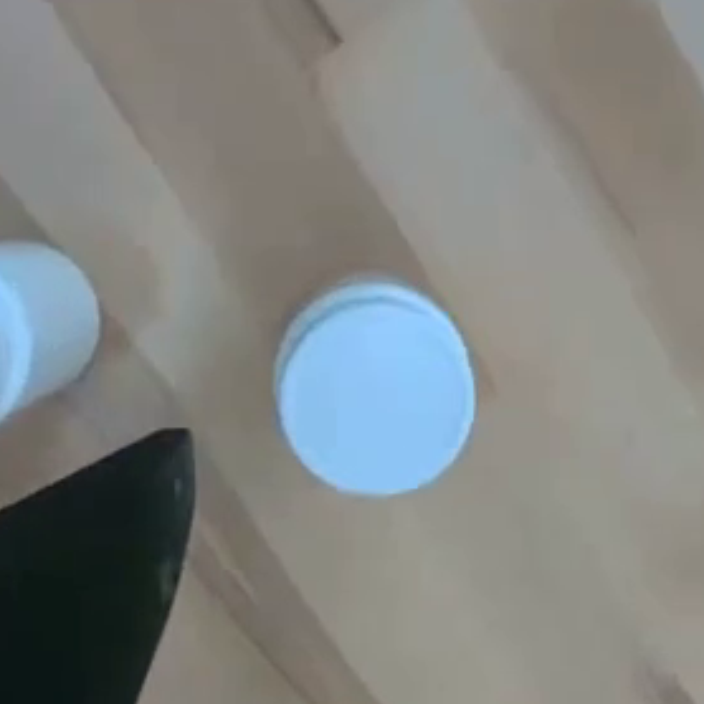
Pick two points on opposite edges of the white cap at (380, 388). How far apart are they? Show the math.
Real size ≈ 3.5 cm
Edges: (277, 388), (472, 388)
Size in the image = 472 - 277 = 195 px
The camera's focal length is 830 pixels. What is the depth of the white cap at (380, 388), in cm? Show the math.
Depth = focal length · real size / size in the image = 830 · 3.5 / 195 = 14.9 cm
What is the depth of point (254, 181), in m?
0.214
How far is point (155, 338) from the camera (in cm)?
21.6
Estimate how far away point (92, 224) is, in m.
0.211
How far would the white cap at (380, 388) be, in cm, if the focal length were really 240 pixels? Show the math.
Depth = focal length · real size / size in the image = 240 · 3.5 / 195 = 4.3 cm
